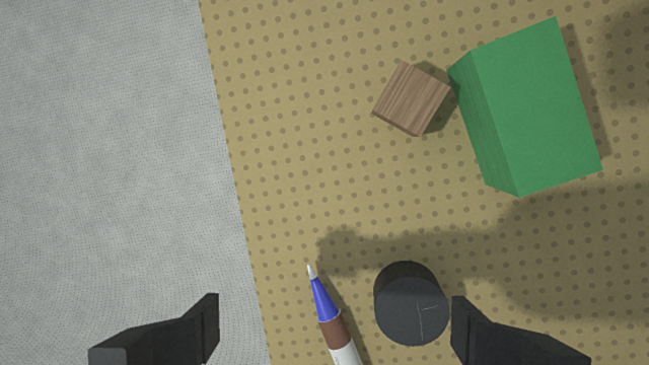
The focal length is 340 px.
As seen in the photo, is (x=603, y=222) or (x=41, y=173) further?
(x=41, y=173)

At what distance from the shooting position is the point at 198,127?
957 mm

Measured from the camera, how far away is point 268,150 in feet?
0.74

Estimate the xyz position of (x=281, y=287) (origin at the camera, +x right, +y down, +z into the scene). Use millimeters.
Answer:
(-31, 74, 238)

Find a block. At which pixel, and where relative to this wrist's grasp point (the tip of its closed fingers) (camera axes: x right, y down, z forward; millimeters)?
[524, 111], offset (92, -96, 8)

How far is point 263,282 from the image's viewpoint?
0.786 feet

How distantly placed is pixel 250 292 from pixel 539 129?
969mm

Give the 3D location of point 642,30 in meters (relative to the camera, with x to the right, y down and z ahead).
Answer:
(0.182, -0.087, 0.192)

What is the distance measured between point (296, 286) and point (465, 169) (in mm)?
138

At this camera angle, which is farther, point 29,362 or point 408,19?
point 29,362

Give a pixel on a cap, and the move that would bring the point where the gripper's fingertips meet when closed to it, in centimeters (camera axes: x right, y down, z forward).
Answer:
(410,304), offset (4.7, 1.1, 4.7)

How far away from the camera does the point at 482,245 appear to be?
21.8 cm

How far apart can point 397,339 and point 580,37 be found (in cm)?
20.9

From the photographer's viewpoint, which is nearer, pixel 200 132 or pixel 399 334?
pixel 399 334

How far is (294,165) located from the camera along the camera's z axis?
226mm

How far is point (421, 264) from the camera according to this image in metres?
0.22

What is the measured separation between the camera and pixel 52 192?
103.8 cm

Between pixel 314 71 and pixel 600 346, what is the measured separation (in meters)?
0.26

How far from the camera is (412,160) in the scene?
8.52 inches
